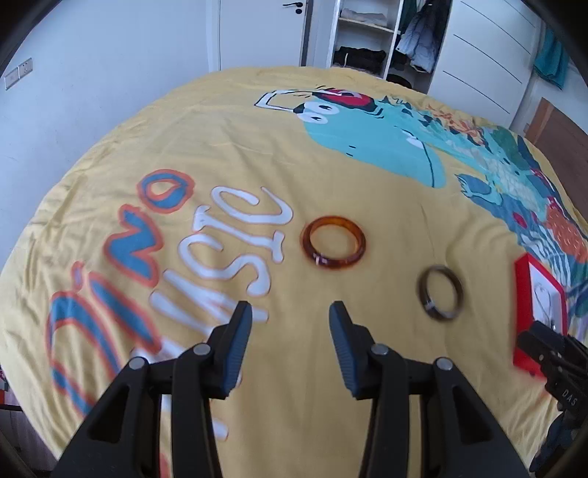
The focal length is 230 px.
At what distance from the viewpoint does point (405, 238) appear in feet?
0.889

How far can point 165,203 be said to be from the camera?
10.53 inches

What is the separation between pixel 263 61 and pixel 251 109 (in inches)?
62.09

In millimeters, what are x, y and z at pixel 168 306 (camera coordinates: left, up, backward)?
(118, -56, -189)

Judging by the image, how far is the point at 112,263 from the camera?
20.7 cm

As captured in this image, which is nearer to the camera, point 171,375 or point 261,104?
point 171,375

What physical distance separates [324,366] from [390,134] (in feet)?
1.622

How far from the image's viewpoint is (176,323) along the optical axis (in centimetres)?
18.1

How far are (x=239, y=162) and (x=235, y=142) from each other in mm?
64

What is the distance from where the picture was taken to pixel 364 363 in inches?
2.80

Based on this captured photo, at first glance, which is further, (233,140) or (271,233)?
(233,140)

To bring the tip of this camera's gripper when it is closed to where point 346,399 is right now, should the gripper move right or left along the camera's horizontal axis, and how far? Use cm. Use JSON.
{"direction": "right", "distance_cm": 4.9}

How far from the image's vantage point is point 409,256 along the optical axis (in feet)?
0.844

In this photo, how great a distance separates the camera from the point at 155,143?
0.360 m

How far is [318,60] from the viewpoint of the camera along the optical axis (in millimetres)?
1338

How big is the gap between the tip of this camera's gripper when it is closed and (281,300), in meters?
0.088

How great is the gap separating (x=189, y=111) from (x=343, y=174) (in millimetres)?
419

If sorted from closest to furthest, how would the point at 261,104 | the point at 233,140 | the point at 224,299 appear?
the point at 224,299, the point at 233,140, the point at 261,104

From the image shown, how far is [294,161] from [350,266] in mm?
191

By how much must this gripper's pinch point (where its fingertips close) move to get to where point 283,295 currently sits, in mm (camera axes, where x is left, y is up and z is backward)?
(7, -12, -90)

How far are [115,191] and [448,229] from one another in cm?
54.1

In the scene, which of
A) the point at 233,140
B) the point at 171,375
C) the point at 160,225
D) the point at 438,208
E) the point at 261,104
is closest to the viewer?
the point at 171,375

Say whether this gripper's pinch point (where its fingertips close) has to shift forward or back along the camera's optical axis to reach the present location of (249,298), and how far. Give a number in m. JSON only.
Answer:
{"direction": "forward", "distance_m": 0.081}

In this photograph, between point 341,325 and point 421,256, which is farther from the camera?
point 421,256

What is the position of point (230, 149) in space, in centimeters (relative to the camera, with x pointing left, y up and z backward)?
(10.0, 16.4, -34.0)

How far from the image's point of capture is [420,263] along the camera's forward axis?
252mm

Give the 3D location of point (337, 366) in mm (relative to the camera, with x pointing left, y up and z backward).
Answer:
(-42, -108, -183)
